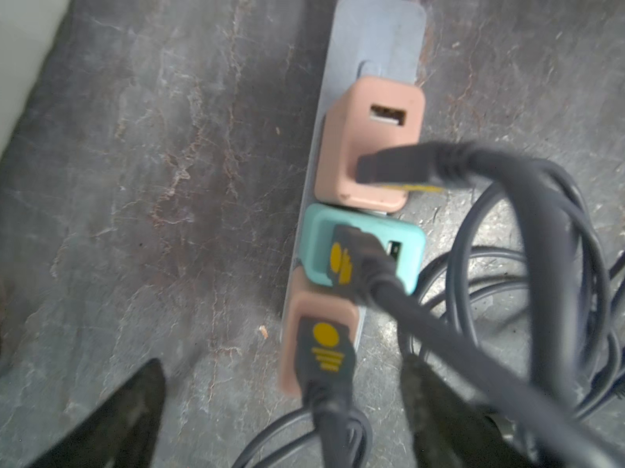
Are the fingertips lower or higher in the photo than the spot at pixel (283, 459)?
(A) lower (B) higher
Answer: B
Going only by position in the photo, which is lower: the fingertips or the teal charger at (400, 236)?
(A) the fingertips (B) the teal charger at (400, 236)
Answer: A
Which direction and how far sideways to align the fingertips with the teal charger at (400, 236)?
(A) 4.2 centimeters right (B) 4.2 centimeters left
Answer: A
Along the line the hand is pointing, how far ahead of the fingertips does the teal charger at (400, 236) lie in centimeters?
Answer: 1.8 centimeters
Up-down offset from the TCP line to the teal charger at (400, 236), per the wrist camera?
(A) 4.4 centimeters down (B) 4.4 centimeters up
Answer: B
